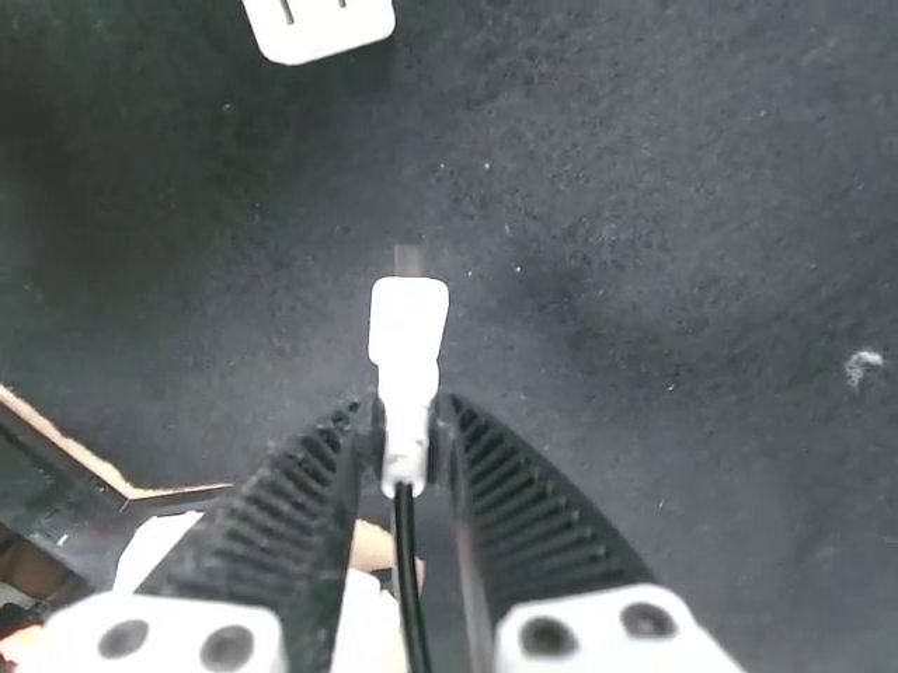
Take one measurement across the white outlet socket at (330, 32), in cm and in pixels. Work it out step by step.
Physical size ≈ 3.3 cm
Edge pixels: (253, 32), (392, 32)
Apparent size = 392 - 253 = 139 px
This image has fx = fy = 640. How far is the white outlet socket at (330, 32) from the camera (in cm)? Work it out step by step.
Depth = focal length · physical size / apparent size = 640 · 3.3 / 139 = 15.2 cm
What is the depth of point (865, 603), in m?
0.229
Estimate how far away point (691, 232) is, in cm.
17.2
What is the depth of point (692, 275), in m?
0.177
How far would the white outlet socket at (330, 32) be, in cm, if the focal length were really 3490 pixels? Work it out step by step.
Depth = focal length · physical size / apparent size = 3490 · 3.3 / 139 = 82.9 cm
